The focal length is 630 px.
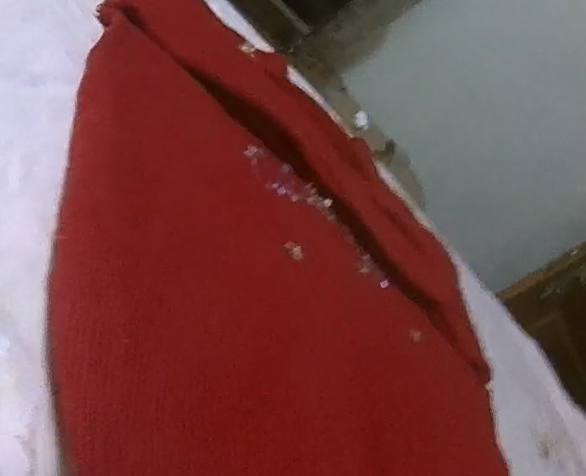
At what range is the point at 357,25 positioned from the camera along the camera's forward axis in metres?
1.226

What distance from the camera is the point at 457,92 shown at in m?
1.461

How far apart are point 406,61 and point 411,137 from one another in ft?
0.649

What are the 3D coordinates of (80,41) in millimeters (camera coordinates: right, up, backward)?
(-92, 92, -269)

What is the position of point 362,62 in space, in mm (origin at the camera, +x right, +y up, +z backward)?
(164, 402, -1411)

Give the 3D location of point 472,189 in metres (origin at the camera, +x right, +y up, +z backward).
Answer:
(0.469, 0.137, -1.620)

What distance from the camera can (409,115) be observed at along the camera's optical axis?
1494 millimetres

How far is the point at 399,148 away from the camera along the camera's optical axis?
5.054 ft

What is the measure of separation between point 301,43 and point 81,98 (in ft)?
3.188

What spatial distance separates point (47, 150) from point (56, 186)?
16mm

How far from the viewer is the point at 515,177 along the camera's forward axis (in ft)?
5.254

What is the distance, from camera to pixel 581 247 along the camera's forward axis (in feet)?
5.159

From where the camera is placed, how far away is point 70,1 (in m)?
0.289

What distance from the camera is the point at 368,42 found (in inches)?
54.56

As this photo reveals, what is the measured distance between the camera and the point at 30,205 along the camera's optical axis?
0.575 ft

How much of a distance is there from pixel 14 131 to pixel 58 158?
0.061 ft
